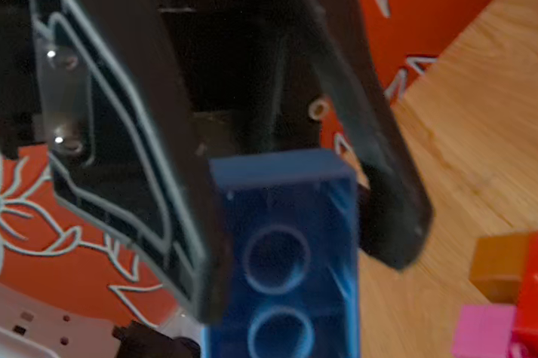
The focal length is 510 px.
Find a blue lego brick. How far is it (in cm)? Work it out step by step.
Position in the image: (281, 350)
Opposite edges: (203, 330), (358, 327)
Apparent span = sqrt((358 - 203)^2 + (330 - 327)^2) = 155 px
Actual span: about 3.5 cm
Depth = focal length * actual span / apparent span = 510 * 3.5 / 155 = 11.5 cm
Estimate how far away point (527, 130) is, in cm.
43.4
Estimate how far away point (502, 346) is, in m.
0.288
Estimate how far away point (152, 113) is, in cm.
9.9
